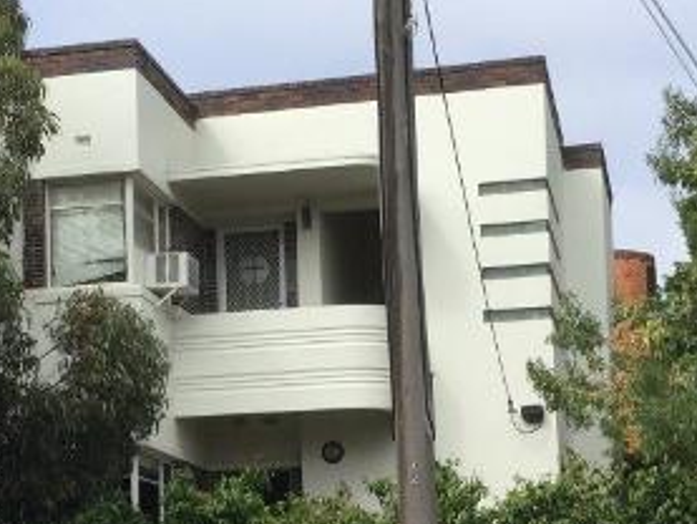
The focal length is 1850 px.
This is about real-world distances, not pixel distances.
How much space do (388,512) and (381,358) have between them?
5441 mm

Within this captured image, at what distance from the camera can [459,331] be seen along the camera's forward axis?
826 inches

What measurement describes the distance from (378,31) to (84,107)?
25.8 ft

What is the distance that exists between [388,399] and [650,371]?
4.31 m

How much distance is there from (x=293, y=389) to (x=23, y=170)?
4.97m

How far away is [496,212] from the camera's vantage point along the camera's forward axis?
21.0 m

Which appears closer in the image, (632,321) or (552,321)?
(632,321)

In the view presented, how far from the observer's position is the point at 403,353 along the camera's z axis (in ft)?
41.0

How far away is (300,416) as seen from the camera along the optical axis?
21.4 metres

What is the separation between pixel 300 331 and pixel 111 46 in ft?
12.2

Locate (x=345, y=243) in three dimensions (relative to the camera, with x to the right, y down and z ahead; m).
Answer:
(-0.04, -0.23, 22.81)

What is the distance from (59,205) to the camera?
20029 millimetres

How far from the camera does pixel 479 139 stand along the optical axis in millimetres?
21283

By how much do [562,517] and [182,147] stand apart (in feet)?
27.5

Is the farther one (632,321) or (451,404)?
(451,404)

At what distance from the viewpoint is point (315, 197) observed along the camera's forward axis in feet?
72.5

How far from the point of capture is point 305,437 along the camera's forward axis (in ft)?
70.6

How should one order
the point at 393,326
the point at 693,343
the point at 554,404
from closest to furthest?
the point at 693,343
the point at 393,326
the point at 554,404

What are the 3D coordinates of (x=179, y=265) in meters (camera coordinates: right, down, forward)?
(-1.83, 0.04, 19.98)

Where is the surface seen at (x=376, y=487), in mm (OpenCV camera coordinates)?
(218, 1782, 14598)

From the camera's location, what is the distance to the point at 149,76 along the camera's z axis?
20.3m

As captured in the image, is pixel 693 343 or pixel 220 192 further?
pixel 220 192

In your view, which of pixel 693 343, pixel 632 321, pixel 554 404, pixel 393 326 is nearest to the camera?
pixel 693 343
